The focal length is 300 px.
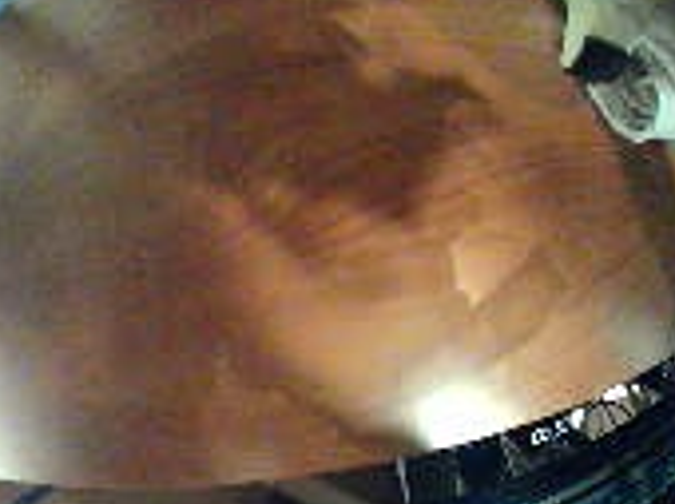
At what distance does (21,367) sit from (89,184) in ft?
0.508

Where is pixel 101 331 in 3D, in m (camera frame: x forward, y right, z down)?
(0.141, -0.143, 0.040)

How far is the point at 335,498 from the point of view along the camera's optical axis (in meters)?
0.813

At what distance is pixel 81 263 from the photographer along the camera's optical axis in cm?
14.4

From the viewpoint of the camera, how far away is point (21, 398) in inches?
5.25

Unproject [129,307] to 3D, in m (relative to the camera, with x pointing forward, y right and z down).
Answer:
(0.143, -0.118, 0.026)

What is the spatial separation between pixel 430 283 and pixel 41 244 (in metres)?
0.245

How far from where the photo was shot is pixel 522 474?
0.229 metres

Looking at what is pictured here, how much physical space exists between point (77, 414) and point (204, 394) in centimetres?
11.1

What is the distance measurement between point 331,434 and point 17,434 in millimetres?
281

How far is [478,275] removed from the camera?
0.484ft

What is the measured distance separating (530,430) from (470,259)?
24.0cm

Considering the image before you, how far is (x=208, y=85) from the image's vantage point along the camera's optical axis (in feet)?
0.507

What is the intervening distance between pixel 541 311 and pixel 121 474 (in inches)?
11.40

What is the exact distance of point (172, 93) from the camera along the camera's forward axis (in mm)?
154

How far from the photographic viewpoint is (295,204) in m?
0.149

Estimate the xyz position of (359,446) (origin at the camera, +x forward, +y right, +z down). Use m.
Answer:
(0.138, 0.016, 0.103)

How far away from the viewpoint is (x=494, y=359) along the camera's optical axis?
0.144 m
